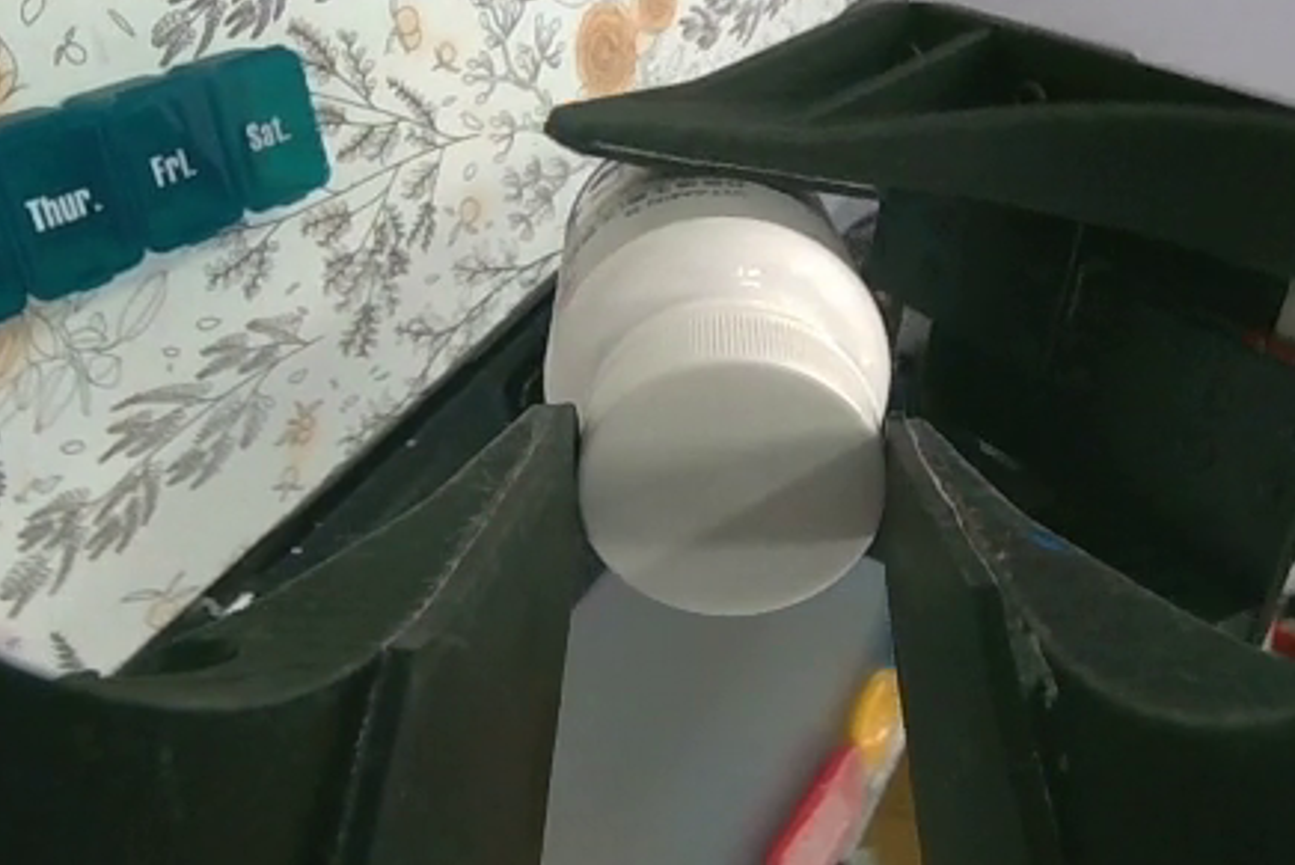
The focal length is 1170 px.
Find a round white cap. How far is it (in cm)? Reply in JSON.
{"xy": [729, 423], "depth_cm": 13.9}
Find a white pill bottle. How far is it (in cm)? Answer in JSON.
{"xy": [717, 334], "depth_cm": 14.0}
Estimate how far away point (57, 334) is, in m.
0.284
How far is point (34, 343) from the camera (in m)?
0.279
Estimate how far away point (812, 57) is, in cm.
21.0
